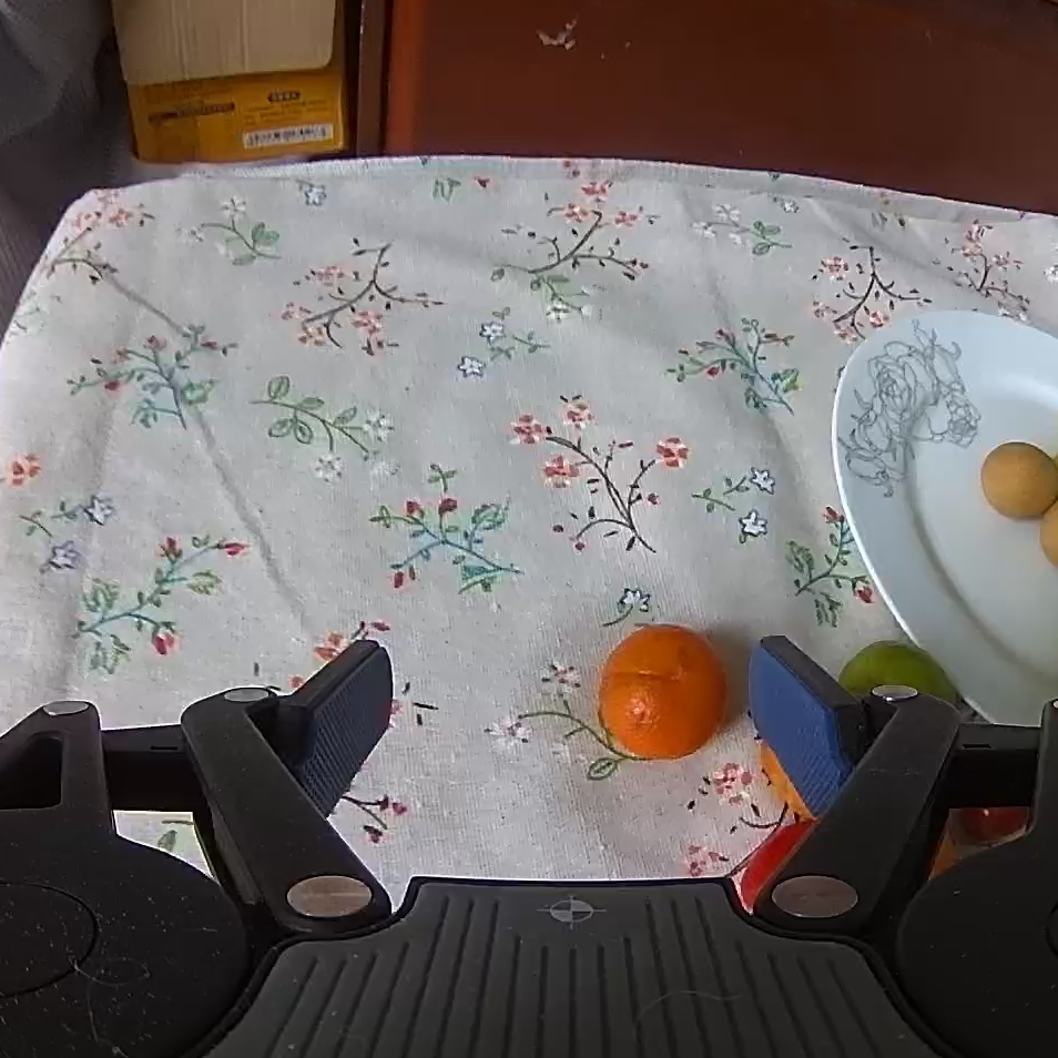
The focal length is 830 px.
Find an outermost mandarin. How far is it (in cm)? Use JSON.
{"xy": [662, 705], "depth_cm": 18.9}
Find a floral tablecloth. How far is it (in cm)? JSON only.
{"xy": [372, 400], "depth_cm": 26.0}
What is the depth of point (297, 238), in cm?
29.8
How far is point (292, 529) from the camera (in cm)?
22.6
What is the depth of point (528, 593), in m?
0.227
